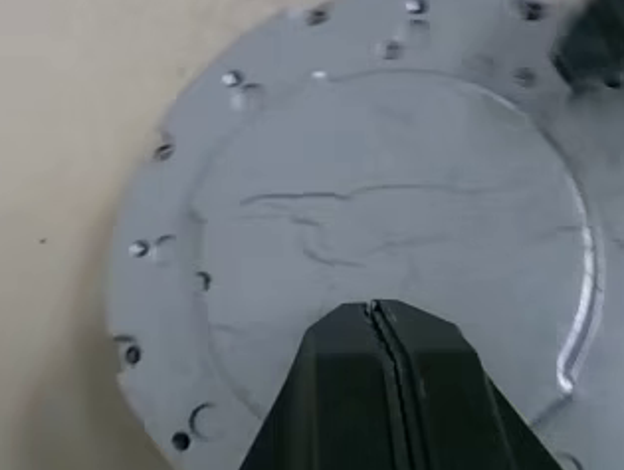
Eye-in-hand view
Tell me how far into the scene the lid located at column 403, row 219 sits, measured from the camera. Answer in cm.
Estimated at 11.5 centimetres.
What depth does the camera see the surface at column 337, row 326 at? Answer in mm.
Around 92 millimetres.
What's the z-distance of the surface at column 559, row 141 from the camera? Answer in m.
Close to 0.115 metres.
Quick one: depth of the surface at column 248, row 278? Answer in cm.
The depth is 11.5 centimetres.
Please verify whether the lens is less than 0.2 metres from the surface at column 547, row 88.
Yes
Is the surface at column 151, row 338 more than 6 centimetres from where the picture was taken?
Yes
